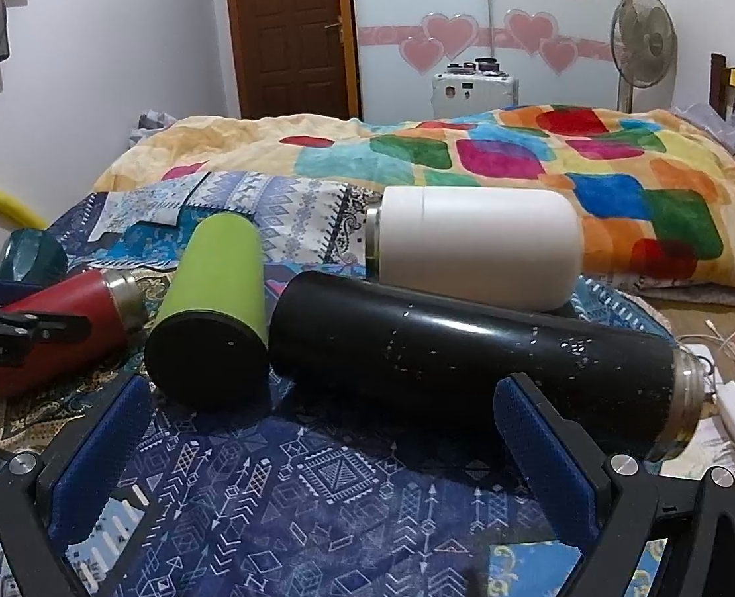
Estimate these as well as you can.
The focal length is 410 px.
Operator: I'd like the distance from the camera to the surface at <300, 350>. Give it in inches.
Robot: The surface at <300, 350> sits 7.3in from the camera.
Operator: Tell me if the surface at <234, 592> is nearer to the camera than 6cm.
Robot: no
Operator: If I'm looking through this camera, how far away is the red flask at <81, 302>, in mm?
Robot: The distance between the lens and the red flask at <81, 302> is 213mm.
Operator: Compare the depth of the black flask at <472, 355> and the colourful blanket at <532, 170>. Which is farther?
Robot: Between the black flask at <472, 355> and the colourful blanket at <532, 170>, the object deeper in the scene is the colourful blanket.
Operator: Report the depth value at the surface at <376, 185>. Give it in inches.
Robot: The surface at <376, 185> lies at roughly 21.7in from the camera.
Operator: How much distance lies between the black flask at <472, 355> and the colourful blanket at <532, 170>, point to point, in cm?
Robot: Measured in 3D, the distance from the black flask at <472, 355> to the colourful blanket at <532, 170> is 61.2cm.
